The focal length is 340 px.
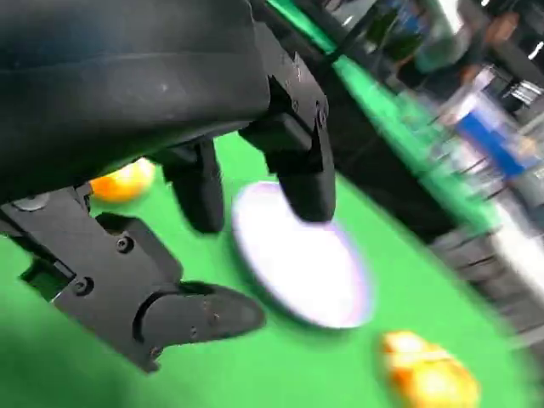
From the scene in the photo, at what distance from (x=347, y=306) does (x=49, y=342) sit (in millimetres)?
283

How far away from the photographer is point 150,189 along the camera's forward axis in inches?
12.49

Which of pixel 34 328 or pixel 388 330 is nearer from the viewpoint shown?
pixel 34 328

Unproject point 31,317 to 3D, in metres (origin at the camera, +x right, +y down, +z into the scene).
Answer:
(-0.142, 0.066, 0.192)

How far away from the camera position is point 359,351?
1.141 ft

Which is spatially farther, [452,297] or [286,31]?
[286,31]

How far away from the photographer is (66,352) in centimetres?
19.2

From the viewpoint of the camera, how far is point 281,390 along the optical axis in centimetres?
26.2

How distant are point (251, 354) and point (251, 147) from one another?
11.98 inches

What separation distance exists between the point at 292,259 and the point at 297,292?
44 millimetres

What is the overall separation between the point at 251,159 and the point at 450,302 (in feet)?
1.37

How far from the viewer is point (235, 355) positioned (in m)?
0.26

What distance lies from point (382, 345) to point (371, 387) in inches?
2.47

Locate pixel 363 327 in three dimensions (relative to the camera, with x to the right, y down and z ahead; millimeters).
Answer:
(98, 139, 378)

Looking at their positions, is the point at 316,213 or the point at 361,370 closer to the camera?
the point at 316,213

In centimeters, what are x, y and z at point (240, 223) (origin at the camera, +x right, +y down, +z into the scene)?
(-3.6, 1.8, 33.5)

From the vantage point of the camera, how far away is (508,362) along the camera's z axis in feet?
1.81

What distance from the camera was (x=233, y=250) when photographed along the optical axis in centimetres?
33.1

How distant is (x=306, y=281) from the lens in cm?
36.2

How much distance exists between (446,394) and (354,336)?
10.1cm

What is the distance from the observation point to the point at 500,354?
55.2 cm

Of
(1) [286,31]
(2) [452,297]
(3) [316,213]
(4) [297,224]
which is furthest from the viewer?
(1) [286,31]

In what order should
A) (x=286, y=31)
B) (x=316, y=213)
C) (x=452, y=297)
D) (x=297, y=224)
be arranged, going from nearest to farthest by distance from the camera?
(x=316, y=213) → (x=297, y=224) → (x=452, y=297) → (x=286, y=31)
